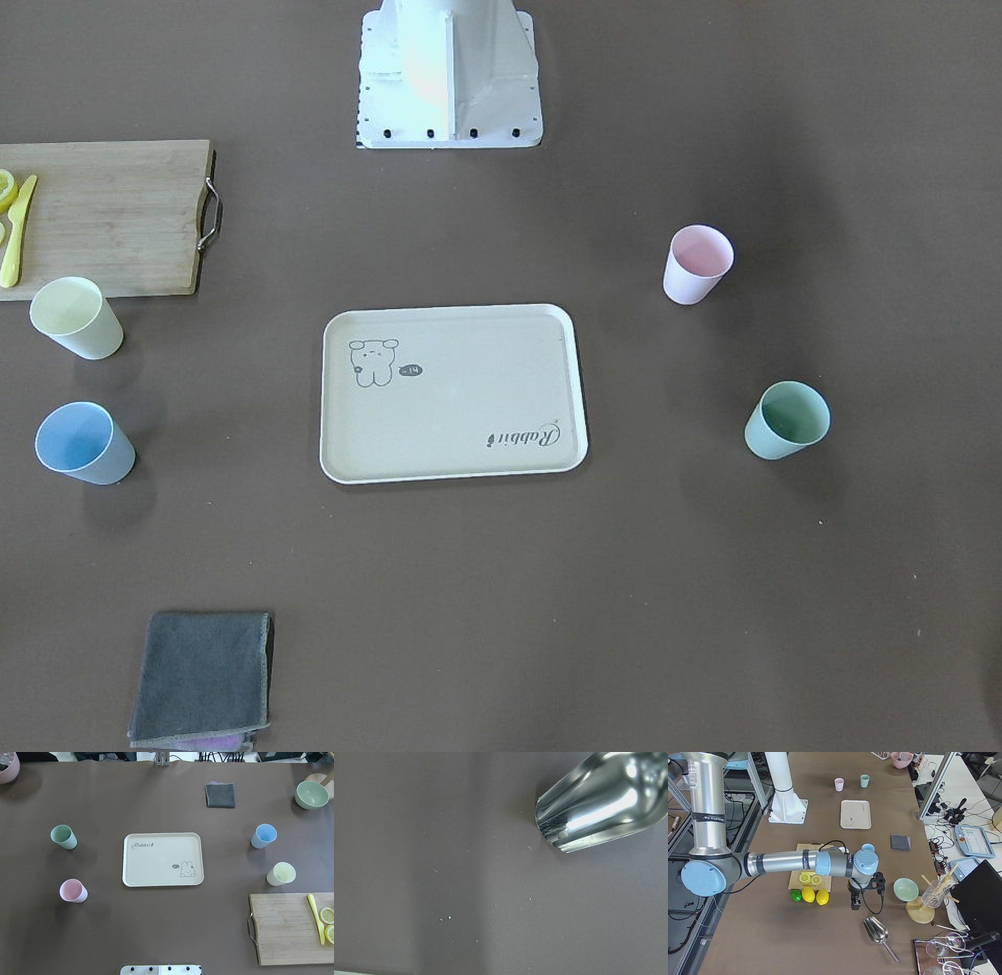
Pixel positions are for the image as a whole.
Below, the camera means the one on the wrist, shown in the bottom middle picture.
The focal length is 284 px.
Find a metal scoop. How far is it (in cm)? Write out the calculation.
Location: (608, 796)
Edges: (594, 753), (639, 831)
Size in pixels = sqrt((639 - 594)^2 + (831 - 753)^2) = 90 px
Real size ≈ 9.9 cm
Depth = focal length * real size / size in pixels = 284 * 9.9 / 90 = 31.2 cm
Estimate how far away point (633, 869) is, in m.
0.34
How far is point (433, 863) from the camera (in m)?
0.35
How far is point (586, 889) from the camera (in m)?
0.34
